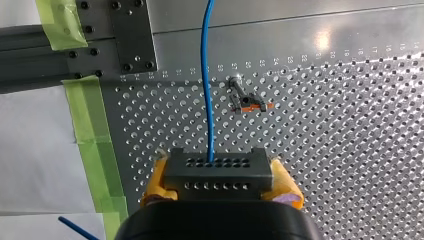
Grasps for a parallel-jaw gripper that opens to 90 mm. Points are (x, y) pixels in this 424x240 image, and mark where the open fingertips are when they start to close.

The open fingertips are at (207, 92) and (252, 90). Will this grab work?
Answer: No

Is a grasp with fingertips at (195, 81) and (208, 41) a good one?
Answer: Yes

